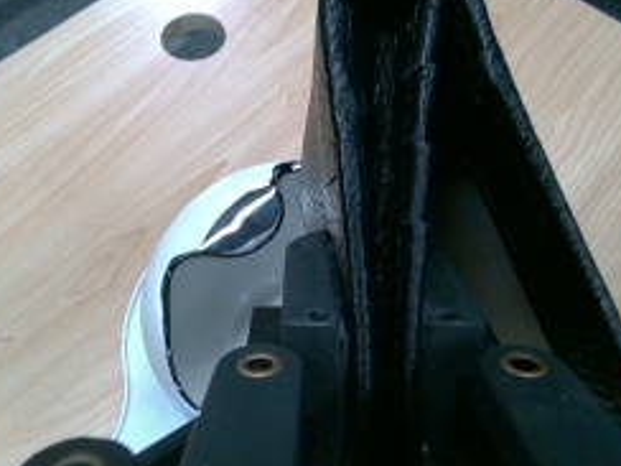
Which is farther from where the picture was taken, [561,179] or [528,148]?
[561,179]

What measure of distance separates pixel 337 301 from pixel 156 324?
0.144 meters

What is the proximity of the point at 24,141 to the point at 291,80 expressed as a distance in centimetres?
19.3

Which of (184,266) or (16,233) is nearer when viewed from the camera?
(184,266)

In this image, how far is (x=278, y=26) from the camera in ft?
1.435

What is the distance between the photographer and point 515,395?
66 millimetres

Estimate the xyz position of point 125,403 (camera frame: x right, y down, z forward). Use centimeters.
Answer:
(-9.8, 9.0, 28.6)

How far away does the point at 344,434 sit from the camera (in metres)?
0.080

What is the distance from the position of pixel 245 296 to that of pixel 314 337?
0.469 ft

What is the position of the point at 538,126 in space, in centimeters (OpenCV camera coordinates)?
(16.4, -7.7, 40.1)

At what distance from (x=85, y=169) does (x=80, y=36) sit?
0.125m

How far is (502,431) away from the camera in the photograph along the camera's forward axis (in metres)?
0.064

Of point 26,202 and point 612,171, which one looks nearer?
point 26,202

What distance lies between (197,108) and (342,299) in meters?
0.335

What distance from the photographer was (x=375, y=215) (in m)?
0.089

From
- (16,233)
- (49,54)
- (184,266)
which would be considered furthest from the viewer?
(49,54)

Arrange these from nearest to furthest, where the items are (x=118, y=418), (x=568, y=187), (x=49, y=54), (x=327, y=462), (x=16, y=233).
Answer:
(x=327, y=462) → (x=118, y=418) → (x=16, y=233) → (x=568, y=187) → (x=49, y=54)

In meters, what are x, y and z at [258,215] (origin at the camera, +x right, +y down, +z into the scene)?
(-0.021, -0.007, 0.220)

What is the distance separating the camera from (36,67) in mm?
406

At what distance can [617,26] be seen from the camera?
1.486 ft

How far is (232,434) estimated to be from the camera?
6.1 centimetres

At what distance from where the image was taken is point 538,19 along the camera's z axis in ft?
1.488

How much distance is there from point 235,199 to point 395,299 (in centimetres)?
14.4
